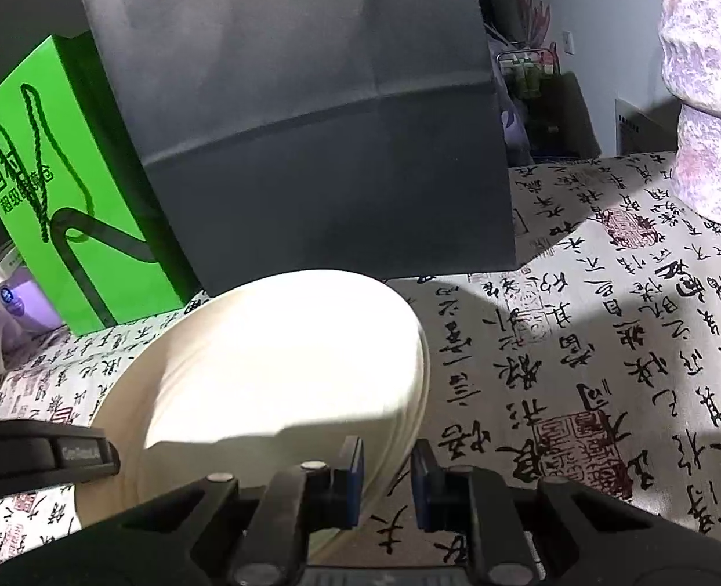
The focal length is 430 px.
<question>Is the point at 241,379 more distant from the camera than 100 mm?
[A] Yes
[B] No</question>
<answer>[A] Yes</answer>
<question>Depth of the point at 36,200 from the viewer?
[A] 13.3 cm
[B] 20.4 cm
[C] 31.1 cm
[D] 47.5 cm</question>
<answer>[C] 31.1 cm</answer>
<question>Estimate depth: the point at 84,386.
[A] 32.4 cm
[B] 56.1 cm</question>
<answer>[A] 32.4 cm</answer>
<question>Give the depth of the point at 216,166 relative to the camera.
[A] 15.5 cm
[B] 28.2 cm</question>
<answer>[B] 28.2 cm</answer>
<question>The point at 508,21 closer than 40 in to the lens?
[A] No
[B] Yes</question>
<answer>[A] No</answer>
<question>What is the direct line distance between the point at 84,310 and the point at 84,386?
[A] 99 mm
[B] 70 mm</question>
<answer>[A] 99 mm</answer>
